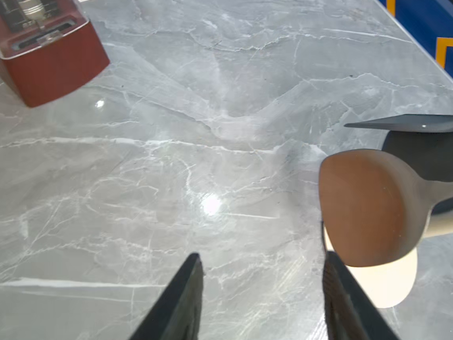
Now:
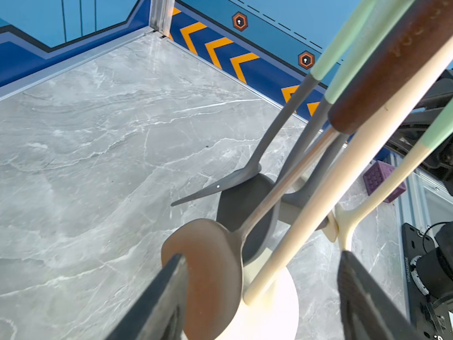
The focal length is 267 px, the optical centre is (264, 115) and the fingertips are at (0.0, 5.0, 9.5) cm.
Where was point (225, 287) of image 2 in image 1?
[408, 225]
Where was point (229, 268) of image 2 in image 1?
[413, 211]
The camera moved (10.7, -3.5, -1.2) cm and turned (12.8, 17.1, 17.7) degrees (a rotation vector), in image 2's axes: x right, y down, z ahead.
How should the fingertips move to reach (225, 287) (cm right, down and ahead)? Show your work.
Match in image 1: (408, 225)
Lens distortion: small
With the camera's turn undone = (408, 225) rotated by (-12.8, -17.1, -17.7) degrees = (360, 244)
Shift in x = 360 - 225 = 135 px
Pixels from centre = 360 - 264 = 96 px
Depth = (focal length * move right - pixels from centre * move ahead) / shift = (267 * 10.7 - 96 * (-1.2)) / 135 = (2856.9 - (-115.2)) / 135 = 2972.1 / 135 = 22.0 cm
Right of the camera ≈ -3.2 cm
Down from the camera ≈ 13.3 cm
From the fingertips = (right, down, depth) - fingertips = (-3.2, 13.3, 22.0) - (0.0, 5.0, 9.5) = (-3.2, 8.3, 12.5) cm
Between the fingers? no
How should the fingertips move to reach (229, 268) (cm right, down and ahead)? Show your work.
Match in image 1: (413, 211)
Lens distortion: small
With the camera's turn undone = (413, 211) rotated by (-12.8, -17.1, -17.7) degrees = (359, 229)
Shift in x = 359 - 229 = 130 px
Pixels from centre = 359 - 264 = 95 px
Depth = (focal length * move right - pixels from centre * move ahead) / shift = (267 * 10.7 - 95 * (-1.2)) / 130 = (2856.9 - (-114)) / 130 = 2970.9 / 130 = 22.9 cm
Right of the camera ≈ -3.0 cm
Down from the camera ≈ 12.4 cm
From the fingertips = (right, down, depth) - fingertips = (-3.0, 12.4, 22.9) - (0.0, 5.0, 9.5) = (-3.0, 7.4, 13.4) cm
Between the fingers? no
